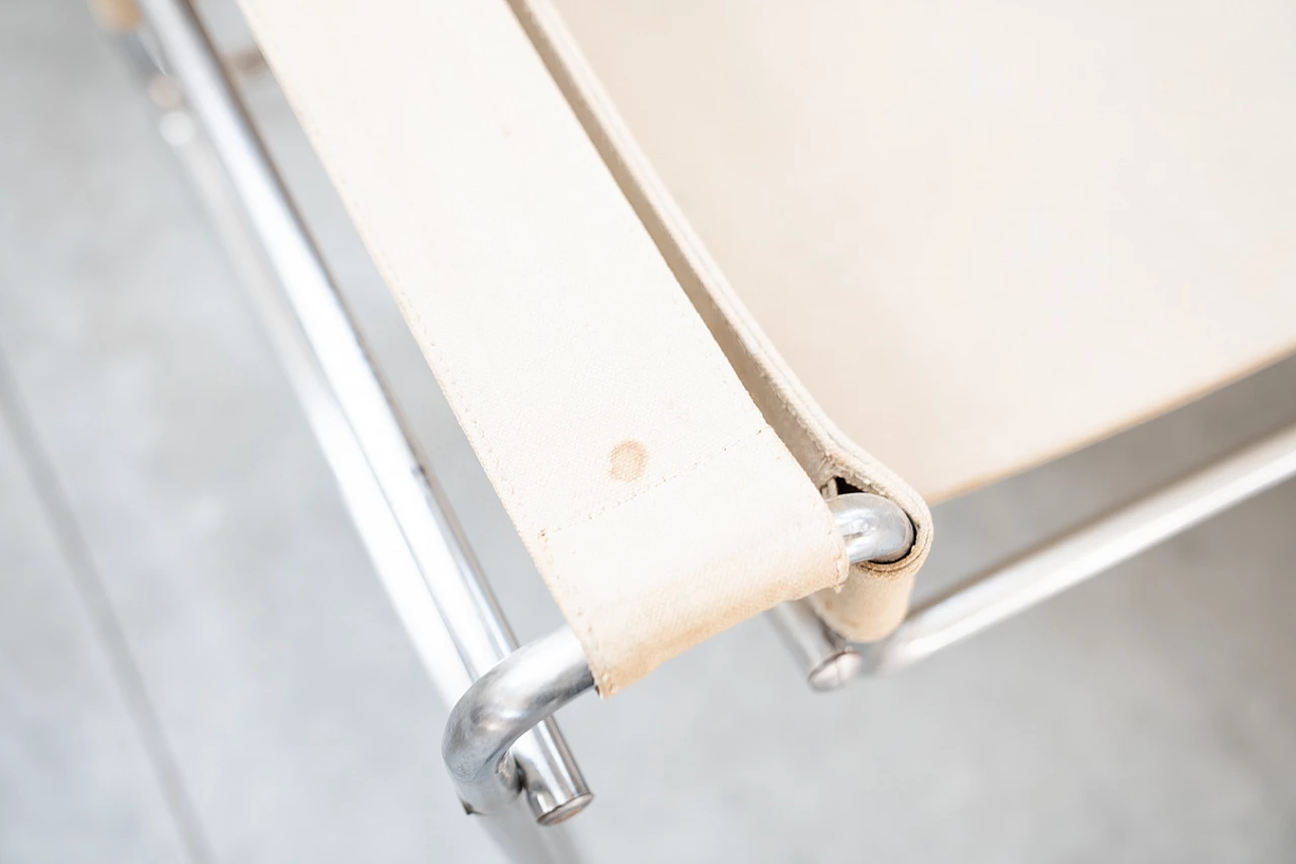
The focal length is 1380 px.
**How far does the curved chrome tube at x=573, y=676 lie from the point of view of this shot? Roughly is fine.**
43cm

